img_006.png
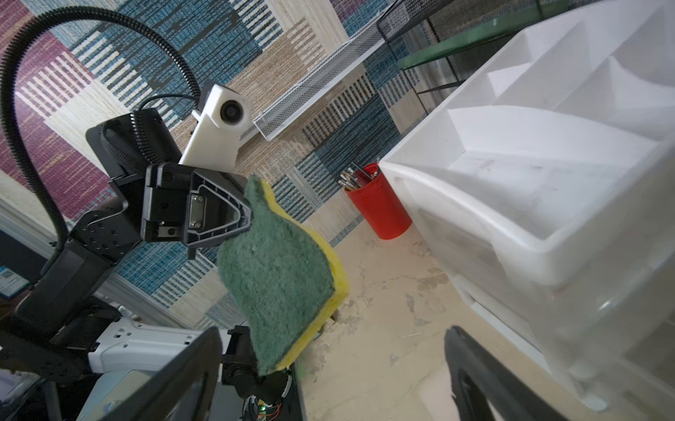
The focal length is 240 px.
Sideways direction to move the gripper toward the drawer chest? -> right
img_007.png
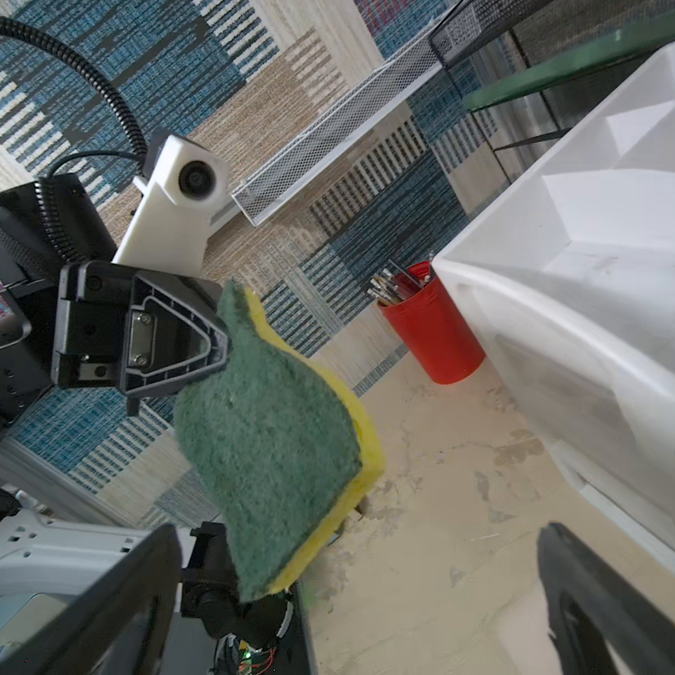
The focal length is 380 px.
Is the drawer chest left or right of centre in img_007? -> right
